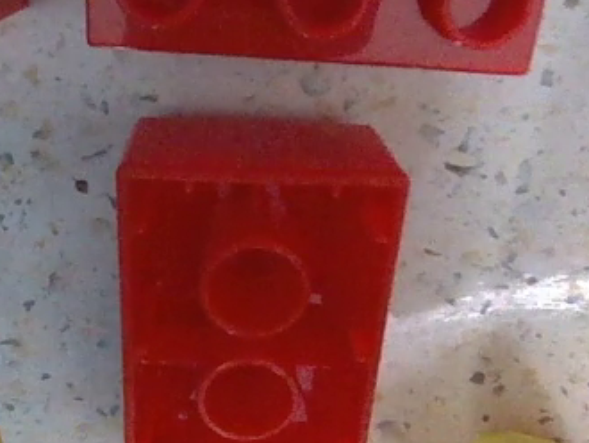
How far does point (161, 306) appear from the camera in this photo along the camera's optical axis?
0.080 m

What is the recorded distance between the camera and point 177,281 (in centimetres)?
8.0

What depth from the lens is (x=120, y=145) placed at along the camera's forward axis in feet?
0.313

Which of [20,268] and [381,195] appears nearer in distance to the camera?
[381,195]

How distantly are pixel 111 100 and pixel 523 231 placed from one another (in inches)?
2.49

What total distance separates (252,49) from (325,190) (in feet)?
0.057

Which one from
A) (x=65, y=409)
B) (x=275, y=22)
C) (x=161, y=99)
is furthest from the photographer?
(x=65, y=409)

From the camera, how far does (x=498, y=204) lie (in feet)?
0.344

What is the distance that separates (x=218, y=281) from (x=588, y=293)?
0.065 meters

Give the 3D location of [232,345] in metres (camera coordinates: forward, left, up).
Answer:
(0.081, 0.007, -0.014)

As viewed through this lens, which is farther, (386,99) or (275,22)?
(386,99)

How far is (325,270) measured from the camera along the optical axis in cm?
8.1

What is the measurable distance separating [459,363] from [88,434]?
63 millimetres

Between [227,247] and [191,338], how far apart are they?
0.54 inches

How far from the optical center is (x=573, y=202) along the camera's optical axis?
106mm

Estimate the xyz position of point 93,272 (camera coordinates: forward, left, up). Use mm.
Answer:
(103, 31, -8)

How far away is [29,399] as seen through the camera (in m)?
0.112

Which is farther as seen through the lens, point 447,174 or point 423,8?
point 447,174

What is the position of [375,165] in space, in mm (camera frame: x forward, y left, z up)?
(78, -9, 6)

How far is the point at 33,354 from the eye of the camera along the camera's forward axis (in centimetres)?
10.8

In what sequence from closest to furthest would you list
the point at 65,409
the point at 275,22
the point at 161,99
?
the point at 275,22
the point at 161,99
the point at 65,409

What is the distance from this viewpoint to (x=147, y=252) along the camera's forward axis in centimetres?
7.7
